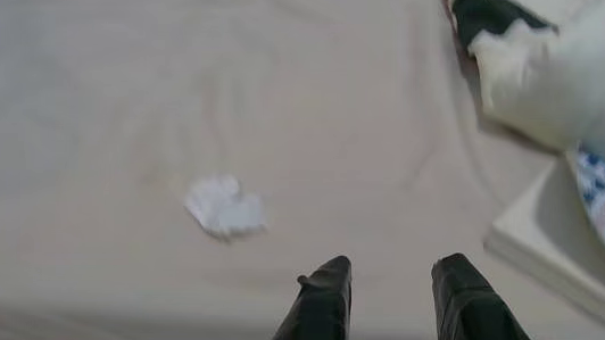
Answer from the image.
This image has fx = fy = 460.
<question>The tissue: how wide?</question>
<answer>5.2 cm</answer>
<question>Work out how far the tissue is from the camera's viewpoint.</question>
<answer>34.9 cm</answer>
